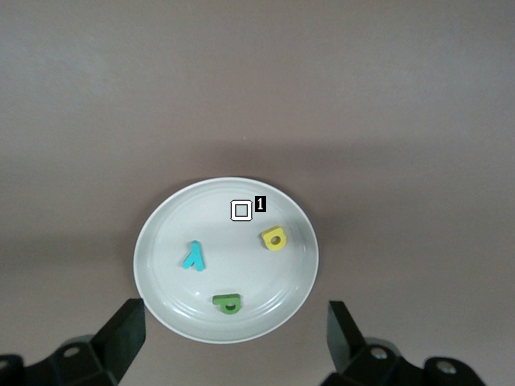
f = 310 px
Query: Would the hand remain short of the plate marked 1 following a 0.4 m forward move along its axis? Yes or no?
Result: no
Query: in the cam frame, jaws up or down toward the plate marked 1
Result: up
